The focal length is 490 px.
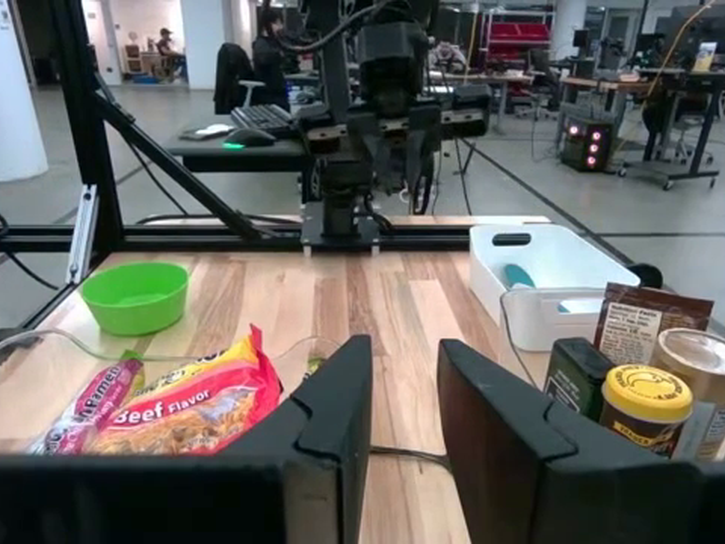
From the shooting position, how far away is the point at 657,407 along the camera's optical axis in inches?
11.56

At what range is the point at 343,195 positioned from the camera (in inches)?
30.05

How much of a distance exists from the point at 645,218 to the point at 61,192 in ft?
14.32

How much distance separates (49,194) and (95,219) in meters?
3.46

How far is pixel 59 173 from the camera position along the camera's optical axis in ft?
13.35

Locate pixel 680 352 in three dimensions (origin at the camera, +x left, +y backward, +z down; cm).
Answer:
(-22.5, -34.5, 5.7)

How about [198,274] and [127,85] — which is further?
[127,85]

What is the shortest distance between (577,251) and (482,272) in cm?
13.1

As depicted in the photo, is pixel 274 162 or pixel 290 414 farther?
pixel 274 162

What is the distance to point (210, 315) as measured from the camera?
1.980 ft

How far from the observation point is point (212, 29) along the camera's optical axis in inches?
198.88

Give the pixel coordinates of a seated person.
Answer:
[274,30]

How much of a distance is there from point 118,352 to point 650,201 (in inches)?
176.64

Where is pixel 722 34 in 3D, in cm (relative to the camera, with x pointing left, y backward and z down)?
(-279.8, -379.4, -184.7)

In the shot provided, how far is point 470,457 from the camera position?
0.272ft

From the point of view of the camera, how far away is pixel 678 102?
14.517 feet

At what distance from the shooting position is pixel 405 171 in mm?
459

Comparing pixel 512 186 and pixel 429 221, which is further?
pixel 512 186
